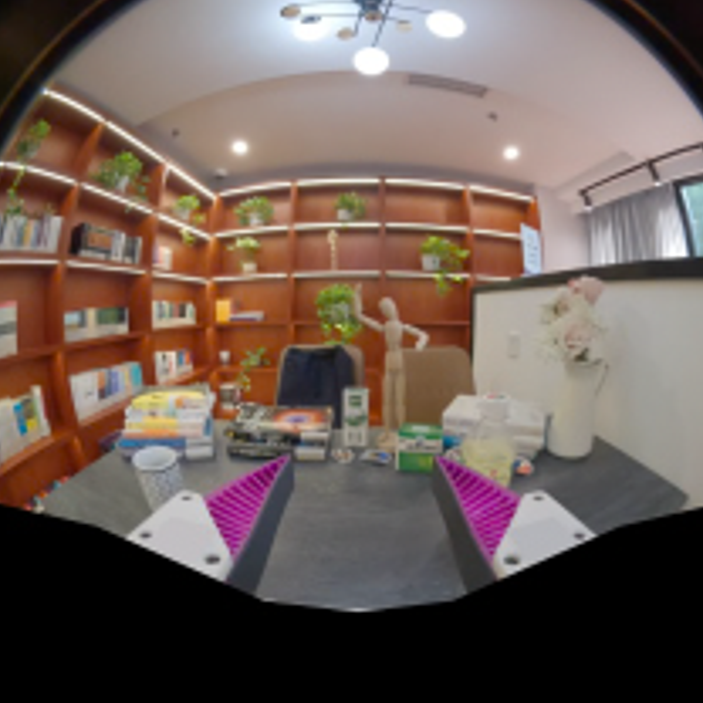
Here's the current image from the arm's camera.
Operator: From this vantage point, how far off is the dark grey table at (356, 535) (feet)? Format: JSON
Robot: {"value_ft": 1.2}
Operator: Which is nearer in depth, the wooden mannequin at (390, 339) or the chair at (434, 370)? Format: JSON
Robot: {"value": "wooden mannequin"}
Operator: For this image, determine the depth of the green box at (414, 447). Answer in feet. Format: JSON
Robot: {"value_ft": 1.7}
